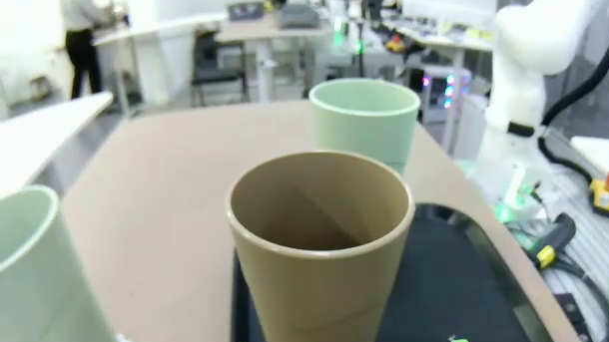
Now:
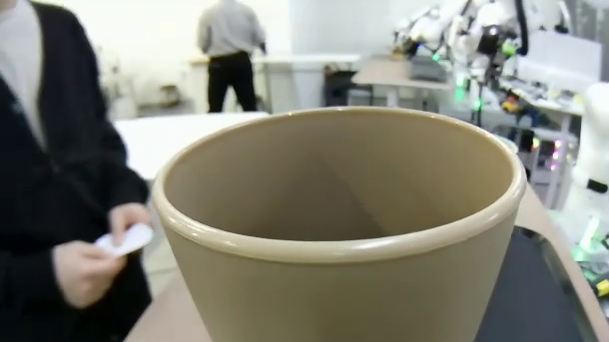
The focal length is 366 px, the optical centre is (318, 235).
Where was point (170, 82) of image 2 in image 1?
[40, 73]
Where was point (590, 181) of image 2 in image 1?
[511, 125]
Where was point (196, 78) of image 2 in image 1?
[62, 65]
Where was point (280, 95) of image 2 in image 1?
[148, 67]
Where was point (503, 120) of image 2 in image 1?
[389, 60]
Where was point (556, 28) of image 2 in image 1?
out of view
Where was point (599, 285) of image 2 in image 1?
[540, 255]
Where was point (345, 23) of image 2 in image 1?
out of view
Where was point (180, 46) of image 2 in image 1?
[45, 34]
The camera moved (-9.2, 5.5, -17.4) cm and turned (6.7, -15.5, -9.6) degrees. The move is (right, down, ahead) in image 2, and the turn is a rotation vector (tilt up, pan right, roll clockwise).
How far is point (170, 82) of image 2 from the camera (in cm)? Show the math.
Same point in image 1: (40, 73)
Lens distortion: too large to triangulate
Depth ≈ 449.0 cm
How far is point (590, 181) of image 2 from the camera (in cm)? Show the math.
Same point in image 1: (511, 125)
Lens distortion: too large to triangulate
Depth ≈ 65.3 cm
